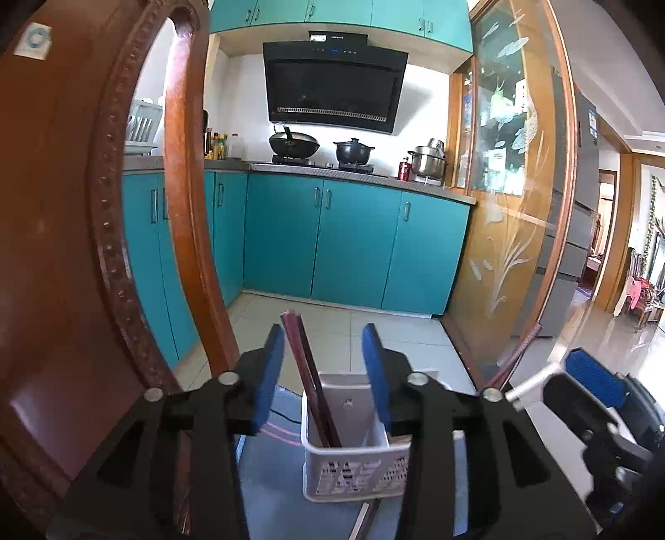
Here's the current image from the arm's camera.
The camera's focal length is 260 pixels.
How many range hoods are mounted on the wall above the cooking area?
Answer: One
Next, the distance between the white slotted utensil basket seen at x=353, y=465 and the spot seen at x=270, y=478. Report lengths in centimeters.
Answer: 14.1
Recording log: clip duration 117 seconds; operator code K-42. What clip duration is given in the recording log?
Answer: 117 seconds
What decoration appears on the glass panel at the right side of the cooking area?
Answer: The glass panel bears a pale design of leaves and plant stems.
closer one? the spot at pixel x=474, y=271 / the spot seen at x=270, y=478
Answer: spot seen at x=270, y=478
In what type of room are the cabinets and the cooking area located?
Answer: A kitchen
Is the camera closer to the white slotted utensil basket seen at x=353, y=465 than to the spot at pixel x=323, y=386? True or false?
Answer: true
